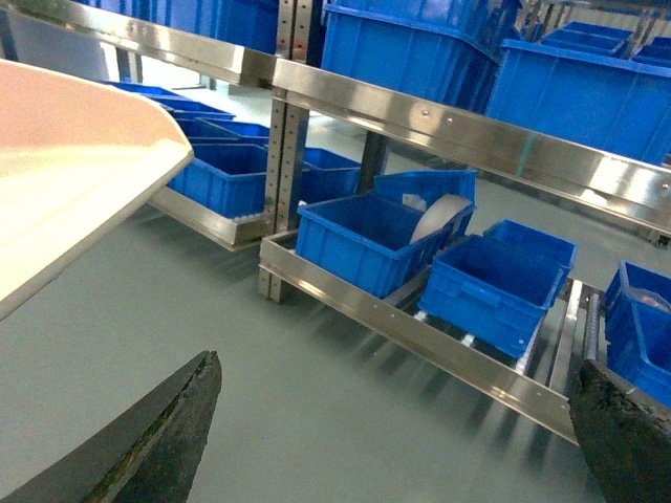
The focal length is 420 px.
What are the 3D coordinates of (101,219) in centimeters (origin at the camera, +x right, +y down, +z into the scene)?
(-11.7, -2.0, 20.3)

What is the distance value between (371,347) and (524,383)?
0.666 metres

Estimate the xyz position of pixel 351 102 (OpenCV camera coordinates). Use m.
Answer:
(0.023, -0.387, 1.026)

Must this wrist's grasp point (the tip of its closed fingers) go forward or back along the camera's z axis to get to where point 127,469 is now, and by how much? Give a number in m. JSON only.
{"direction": "back", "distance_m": 0.032}

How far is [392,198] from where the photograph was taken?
170.7 cm

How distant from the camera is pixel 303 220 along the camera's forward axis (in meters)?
1.307

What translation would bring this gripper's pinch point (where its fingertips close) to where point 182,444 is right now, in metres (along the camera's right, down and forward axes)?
(-0.041, 0.015, -0.016)

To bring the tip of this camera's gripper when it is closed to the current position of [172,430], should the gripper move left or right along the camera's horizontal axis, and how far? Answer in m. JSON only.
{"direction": "left", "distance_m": 0.042}

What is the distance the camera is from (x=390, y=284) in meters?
1.230

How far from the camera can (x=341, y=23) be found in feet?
3.329

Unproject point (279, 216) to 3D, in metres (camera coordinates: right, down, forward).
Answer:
(-0.226, -0.156, 1.508)

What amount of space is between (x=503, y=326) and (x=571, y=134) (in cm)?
52.7

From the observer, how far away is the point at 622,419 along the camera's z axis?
0.078 m

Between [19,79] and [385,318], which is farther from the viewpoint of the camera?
[385,318]

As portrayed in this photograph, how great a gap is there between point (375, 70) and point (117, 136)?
0.861 m

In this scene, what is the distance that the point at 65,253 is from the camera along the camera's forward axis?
18.1cm

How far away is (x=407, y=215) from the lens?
1.627 metres

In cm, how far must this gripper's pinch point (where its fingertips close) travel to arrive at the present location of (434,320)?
121.2

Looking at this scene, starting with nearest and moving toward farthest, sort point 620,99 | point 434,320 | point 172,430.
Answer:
point 172,430 → point 620,99 → point 434,320

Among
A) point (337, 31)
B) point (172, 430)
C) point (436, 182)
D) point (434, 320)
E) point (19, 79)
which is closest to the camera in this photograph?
point (172, 430)

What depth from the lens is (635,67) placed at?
71.7 centimetres

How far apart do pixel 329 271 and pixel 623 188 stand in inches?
30.89

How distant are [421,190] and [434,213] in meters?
0.169

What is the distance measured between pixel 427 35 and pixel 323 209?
627 millimetres

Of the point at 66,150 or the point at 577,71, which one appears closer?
the point at 66,150

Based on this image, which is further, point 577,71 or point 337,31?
point 337,31

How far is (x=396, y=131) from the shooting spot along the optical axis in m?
0.974
